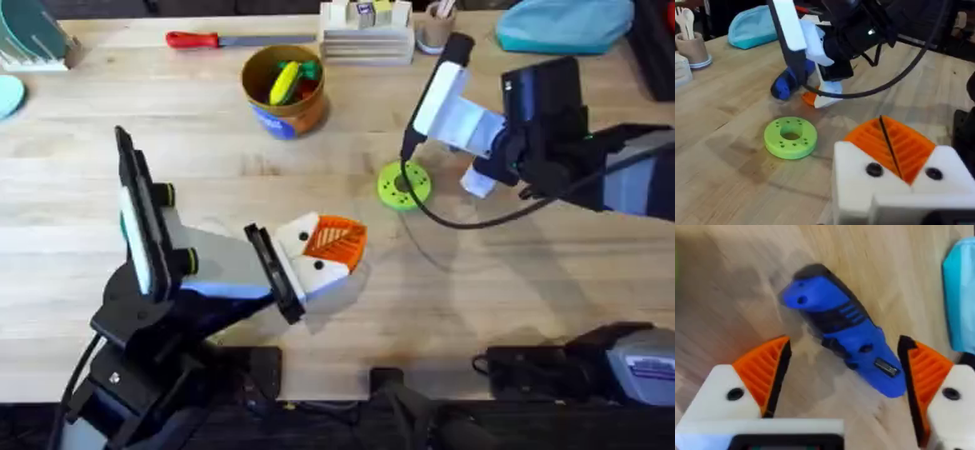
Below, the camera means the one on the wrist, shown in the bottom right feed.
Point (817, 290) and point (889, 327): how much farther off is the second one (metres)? About 0.133 m.
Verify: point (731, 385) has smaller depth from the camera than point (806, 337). Yes.
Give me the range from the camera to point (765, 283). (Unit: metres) About 0.180 m.
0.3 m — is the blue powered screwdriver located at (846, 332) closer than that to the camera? Yes.
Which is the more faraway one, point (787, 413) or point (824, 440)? Point (787, 413).
